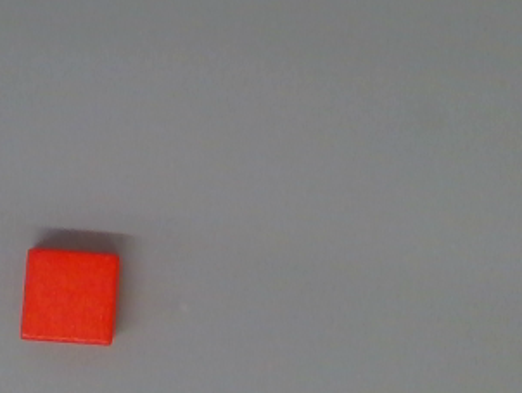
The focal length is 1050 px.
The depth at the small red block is 51.0 cm.
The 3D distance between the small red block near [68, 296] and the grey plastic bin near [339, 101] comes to 17.0 cm.
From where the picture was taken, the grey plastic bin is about 54.2 cm away.
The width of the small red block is 4.6 cm.
